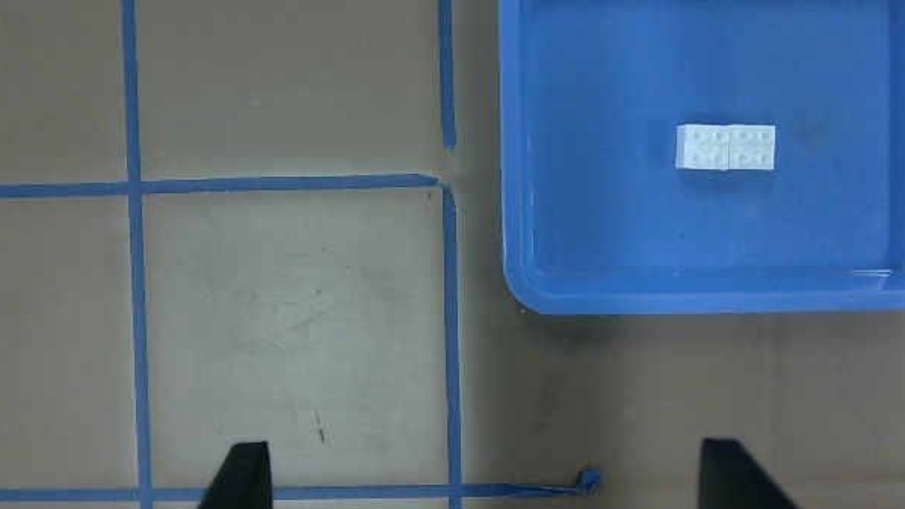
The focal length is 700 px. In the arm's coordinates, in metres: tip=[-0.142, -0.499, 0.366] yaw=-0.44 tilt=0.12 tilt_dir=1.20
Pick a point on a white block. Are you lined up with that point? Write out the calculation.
White block: pixel (700, 144)
Going straight down, the gripper lands at: (460, 276)
Offset right in the image ≈ 0.174 m
Offset up in the image ≈ 0.094 m
Image right, in the arm's axes = (cos(yaw), sin(yaw)) = (cos(-0.44), sin(-0.44)) = (0.905, -0.426)
Image up, in the arm's axes = (-sin(yaw), cos(yaw)) = (0.426, 0.905)
Move = offset right × image right + offset up × image up = 0.174 × (0.905, -0.426) + 0.094 × (0.426, 0.905) = (0.198, 0.011) m
Goal = tip + move = (-0.142, -0.499) + (0.198, 0.011) = (0.056, -0.488) m
Distance to move = √(0.198² + 0.011²) = 0.198 m
Lined up (within 0.02 m)? 0.198 ≥ 0.02, so no
